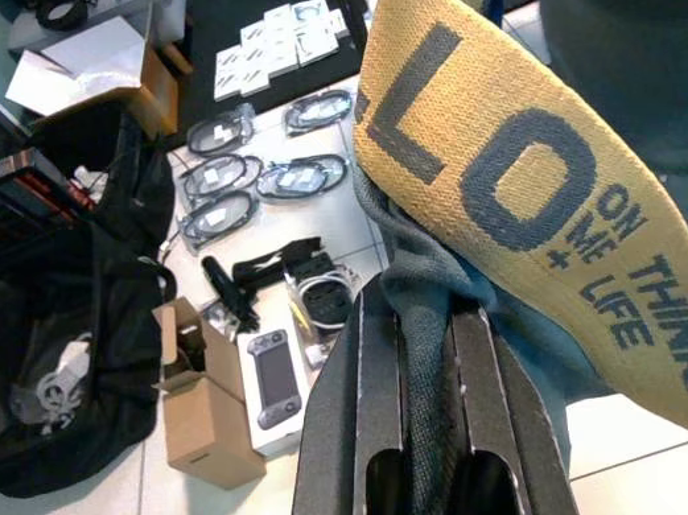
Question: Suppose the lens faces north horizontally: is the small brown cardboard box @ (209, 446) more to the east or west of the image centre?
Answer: west

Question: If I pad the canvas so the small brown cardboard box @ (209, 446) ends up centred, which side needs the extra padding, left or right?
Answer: left

